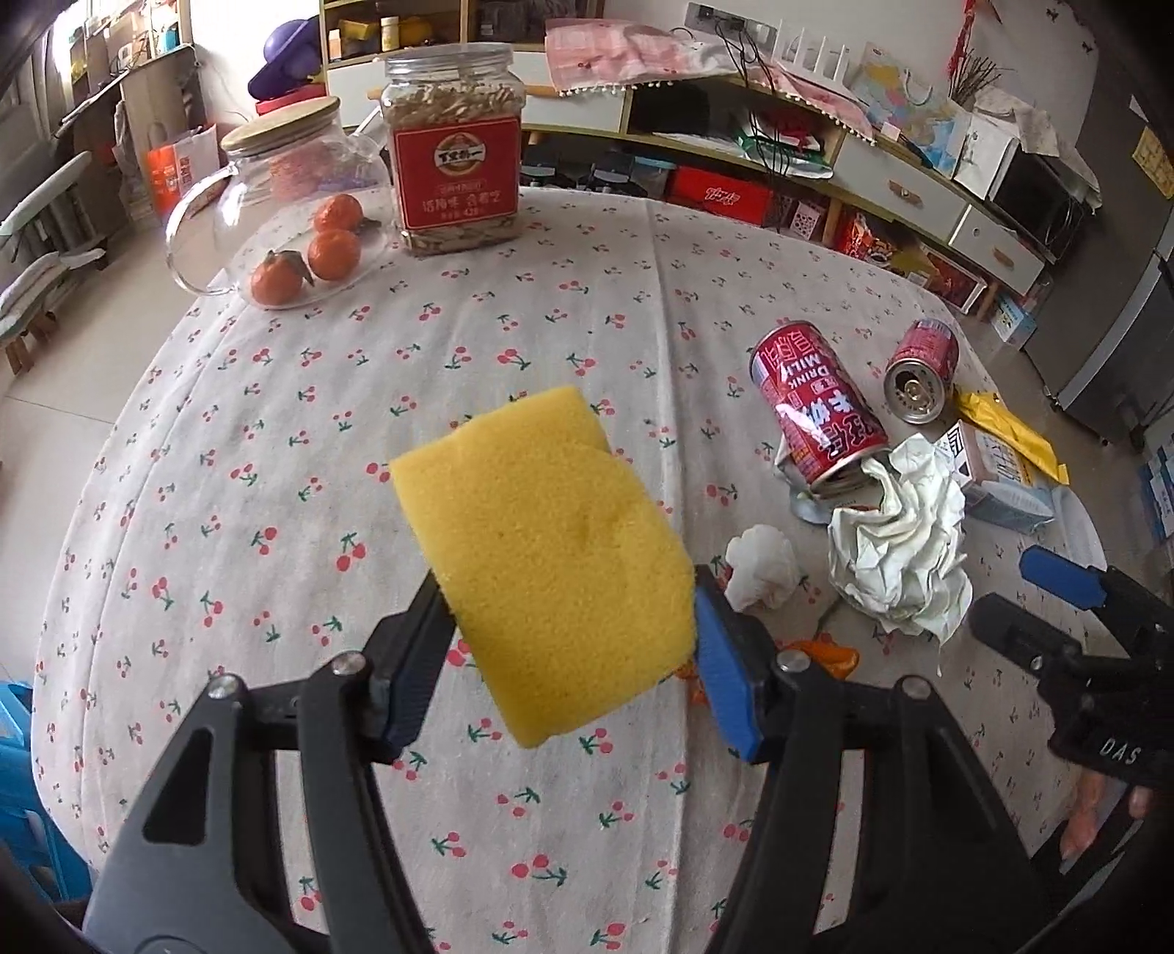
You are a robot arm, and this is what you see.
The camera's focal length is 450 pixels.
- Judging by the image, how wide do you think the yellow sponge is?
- Around 0.057 m
